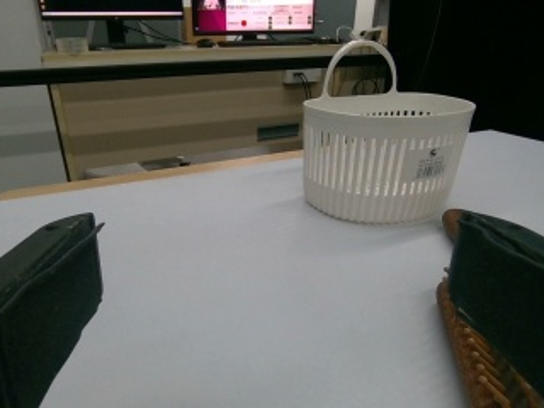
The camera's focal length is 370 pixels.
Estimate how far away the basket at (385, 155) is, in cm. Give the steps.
True size: about 14.5 cm
Edge pixels: (304, 114), (459, 159)
Size in pixels = sqrt((459 - 304)^2 + (159 - 114)^2) = 161 px
Depth = focal length * true size / size in pixels = 370 * 14.5 / 161 = 33.3 cm
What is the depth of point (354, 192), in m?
0.330
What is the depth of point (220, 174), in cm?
47.9
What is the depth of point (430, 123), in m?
0.298
